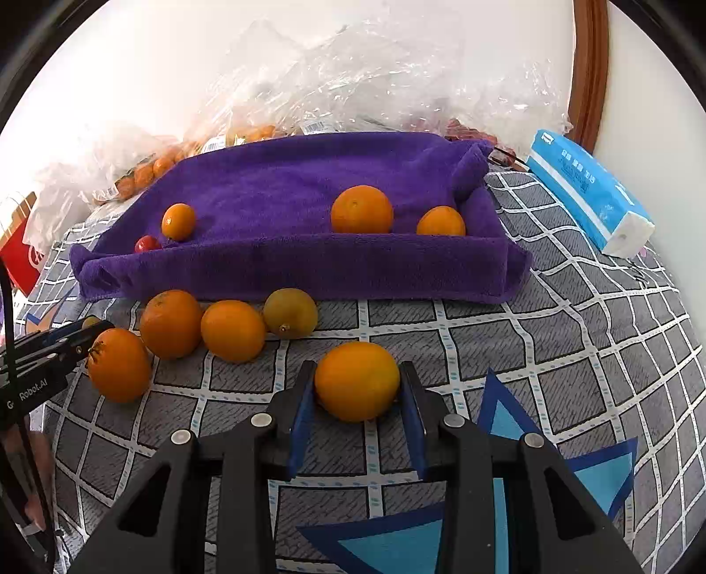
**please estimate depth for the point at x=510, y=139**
30 cm.

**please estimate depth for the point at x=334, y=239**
13 cm.

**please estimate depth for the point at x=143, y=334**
12 cm.

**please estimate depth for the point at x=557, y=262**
17 cm.

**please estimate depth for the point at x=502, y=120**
29 cm.

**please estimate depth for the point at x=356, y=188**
17 cm.

